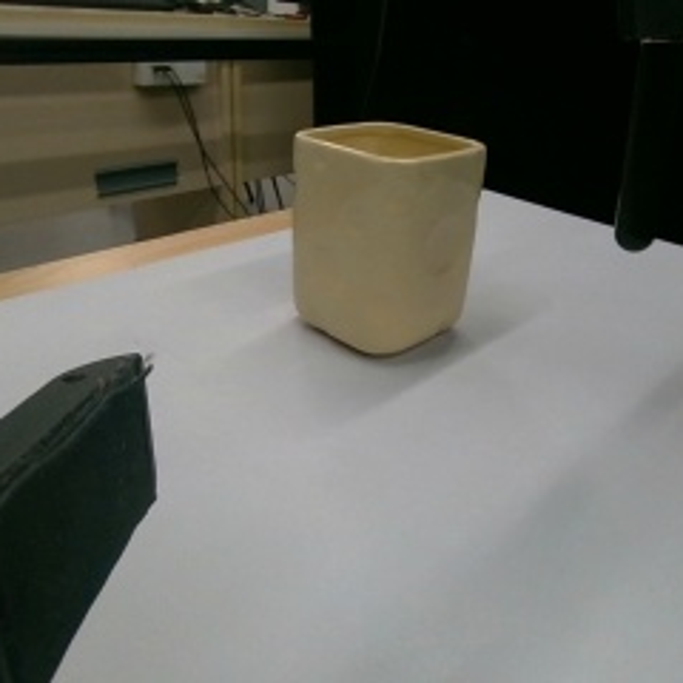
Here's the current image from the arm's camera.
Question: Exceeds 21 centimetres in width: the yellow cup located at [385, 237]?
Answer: No

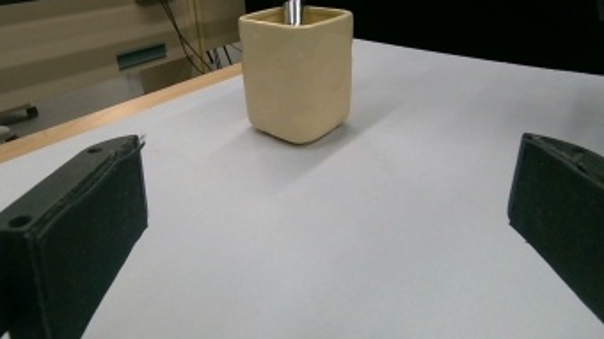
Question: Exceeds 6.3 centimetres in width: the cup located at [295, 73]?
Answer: Yes

